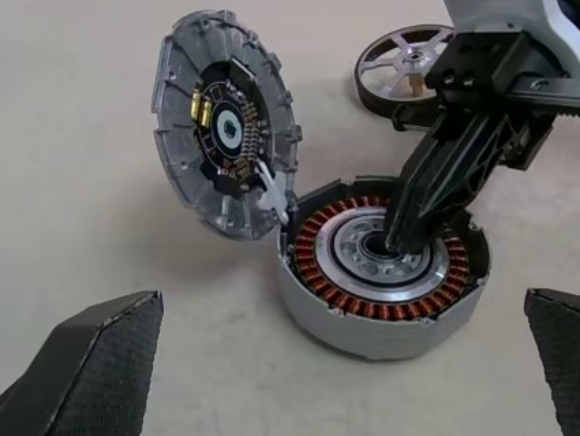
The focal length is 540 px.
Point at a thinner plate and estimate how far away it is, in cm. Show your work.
Position in the image: (227, 133)
Opposite edges: (193, 13), (256, 238)
Size in pixels = sqrt((256 - 193)**2 + (238 - 13)**2) = 234 px
Real size ~ 7.4 cm
Distance from the camera = focal length * real size / size in pixels = 540 * 7.4 / 234 = 17.1 cm
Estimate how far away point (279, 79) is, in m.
0.20
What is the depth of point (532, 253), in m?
0.22
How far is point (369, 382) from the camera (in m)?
0.19
